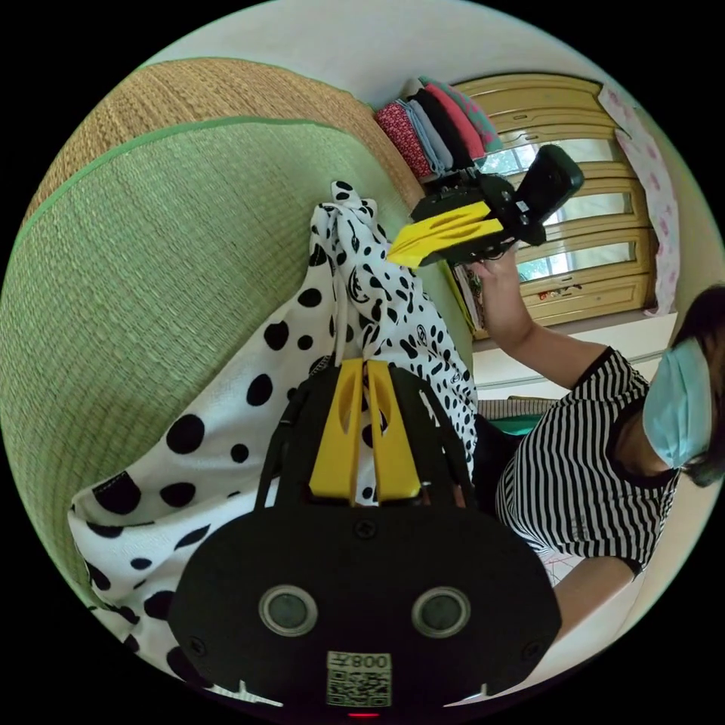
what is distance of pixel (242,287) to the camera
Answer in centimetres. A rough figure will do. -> Approximately 11 centimetres.
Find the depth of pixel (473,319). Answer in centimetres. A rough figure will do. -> Approximately 64 centimetres.
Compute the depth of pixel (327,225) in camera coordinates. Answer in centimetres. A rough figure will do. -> Approximately 17 centimetres.
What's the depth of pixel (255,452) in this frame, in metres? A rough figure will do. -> Approximately 0.10 metres.
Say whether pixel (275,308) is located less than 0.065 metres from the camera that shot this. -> No.
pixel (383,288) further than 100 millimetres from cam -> Yes.
